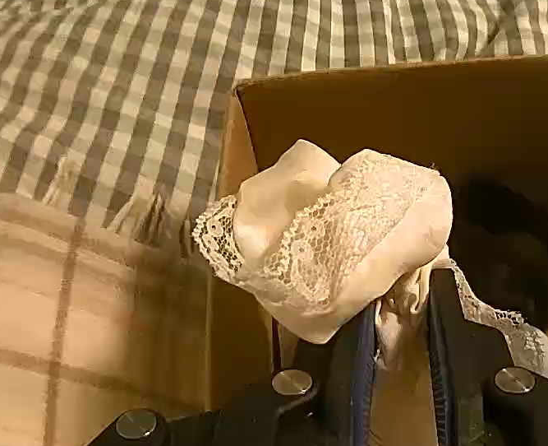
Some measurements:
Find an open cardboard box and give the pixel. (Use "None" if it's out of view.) (497, 104)
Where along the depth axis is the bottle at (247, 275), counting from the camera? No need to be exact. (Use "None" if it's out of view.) None
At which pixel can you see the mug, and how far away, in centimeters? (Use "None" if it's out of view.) None
